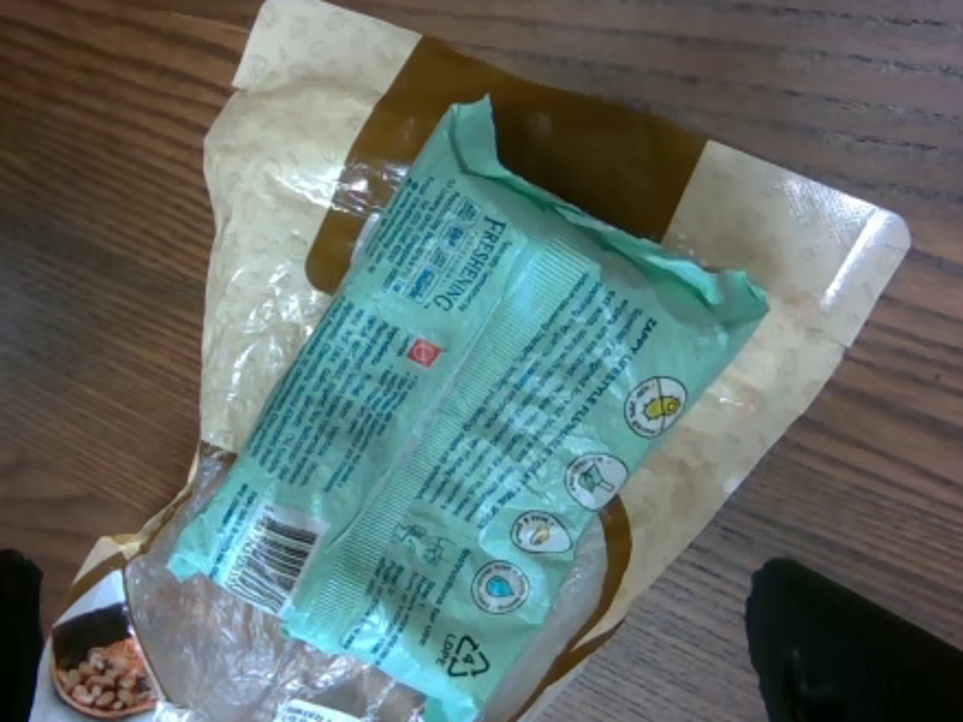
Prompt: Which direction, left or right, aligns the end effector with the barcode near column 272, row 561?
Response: Left.

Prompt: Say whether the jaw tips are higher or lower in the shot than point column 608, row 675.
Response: Higher.

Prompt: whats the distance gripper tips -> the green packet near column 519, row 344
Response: 2 inches.

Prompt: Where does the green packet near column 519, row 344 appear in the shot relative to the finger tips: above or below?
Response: Above.

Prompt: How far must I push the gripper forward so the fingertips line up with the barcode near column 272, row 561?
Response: 2 inches.

